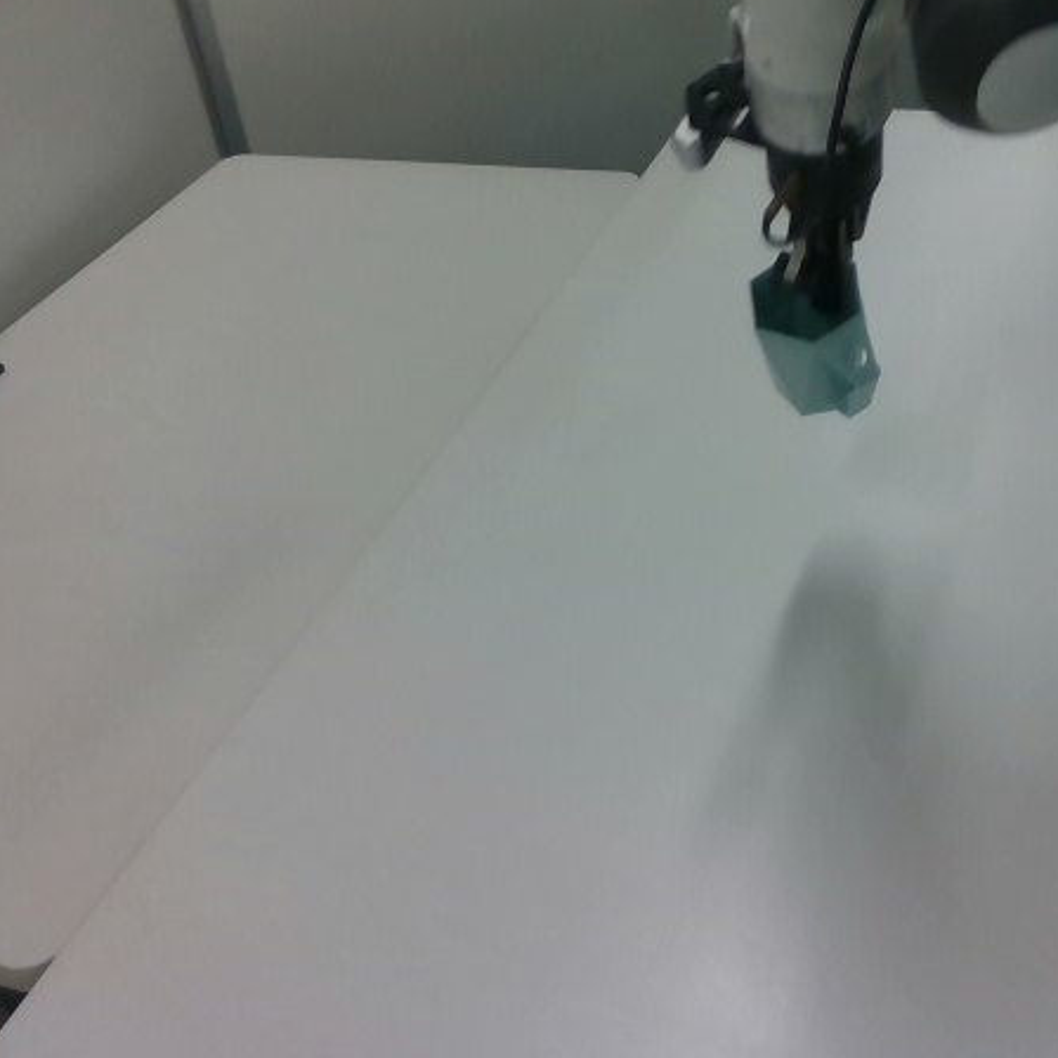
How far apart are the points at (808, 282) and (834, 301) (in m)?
0.09
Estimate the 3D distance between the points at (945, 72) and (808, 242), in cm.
21.4
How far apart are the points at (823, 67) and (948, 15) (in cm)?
10.5
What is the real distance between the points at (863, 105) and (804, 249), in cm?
12.3
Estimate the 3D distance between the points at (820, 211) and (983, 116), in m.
0.18
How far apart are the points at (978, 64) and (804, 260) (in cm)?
24.5
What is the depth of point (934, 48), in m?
0.73
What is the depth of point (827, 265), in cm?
99.4
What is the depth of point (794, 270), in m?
0.94
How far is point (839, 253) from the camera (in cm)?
97.1
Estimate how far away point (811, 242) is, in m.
0.94
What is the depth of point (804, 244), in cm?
94.0
